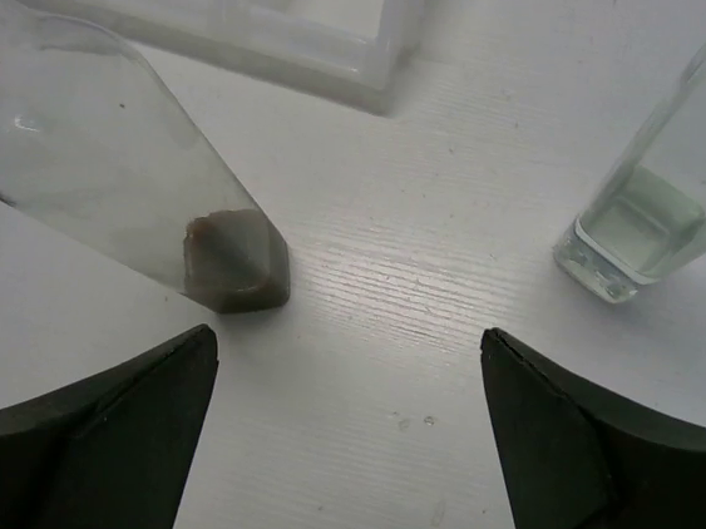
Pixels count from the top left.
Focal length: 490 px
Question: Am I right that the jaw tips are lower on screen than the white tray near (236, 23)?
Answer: Yes.

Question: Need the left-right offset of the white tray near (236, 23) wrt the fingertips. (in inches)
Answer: Left by 3.5 in.

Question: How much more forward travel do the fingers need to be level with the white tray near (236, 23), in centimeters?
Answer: 27.5 cm.

